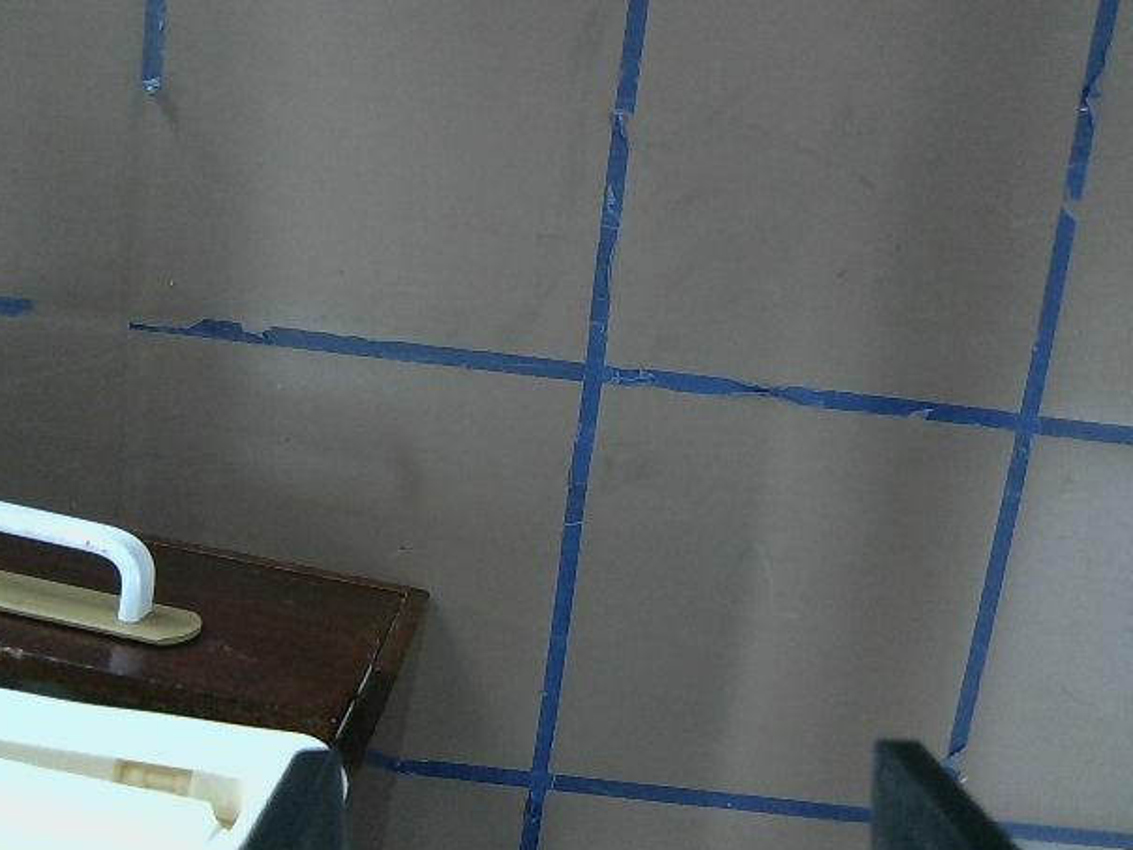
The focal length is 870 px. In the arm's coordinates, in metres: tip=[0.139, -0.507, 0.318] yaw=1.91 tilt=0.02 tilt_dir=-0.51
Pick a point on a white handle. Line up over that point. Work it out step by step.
White handle: pixel (59, 530)
Spot straight below the gripper: (567, 495)
Offset right in the picture ≈ -0.186 m
Offset up in the picture ≈ 0.017 m (measured parallel to the ground, though from here the point appears below the landing spot)
Picture right, in the arm's axes = (cos(yaw), sin(yaw)) = (cos(1.91), sin(1.91)) = (-0.333, 0.943)
Picture up, in the arm's axes = (-sin(yaw), cos(yaw)) = (-0.943, -0.333)
Move = offset right × picture right + offset up × picture up = -0.186 × (-0.333, 0.943) + 0.017 × (-0.943, -0.333) = (0.046, -0.181) m
Goal = tip + move = (0.139, -0.507) + (0.046, -0.181) = (0.185, -0.688) m
Length of the move = √(0.046² + (-0.181)²) = 0.187 m
Lined up before moving (within 0.02 m)? 0.187 ≥ 0.02, so no
